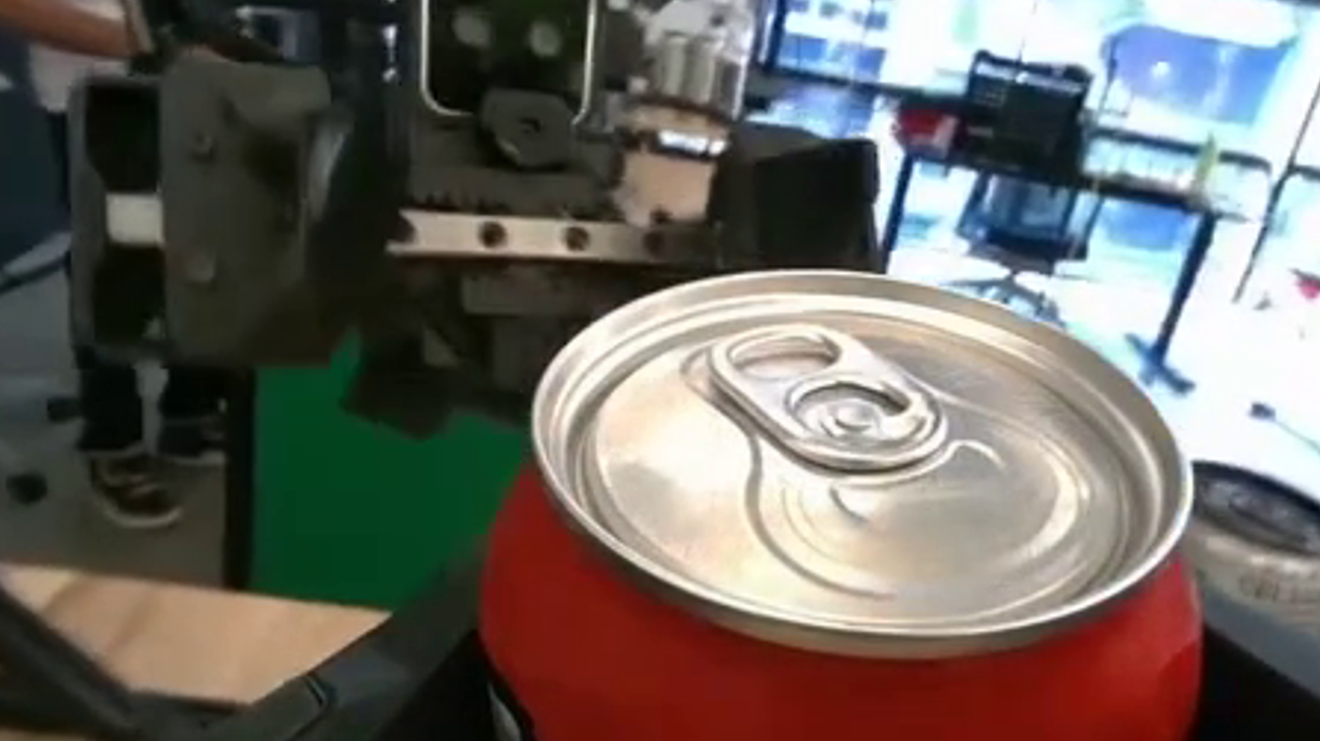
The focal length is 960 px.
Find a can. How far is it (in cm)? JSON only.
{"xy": [846, 624], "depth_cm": 6.4}
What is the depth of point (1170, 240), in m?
3.879
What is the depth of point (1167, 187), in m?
3.803
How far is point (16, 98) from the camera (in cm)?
242.4
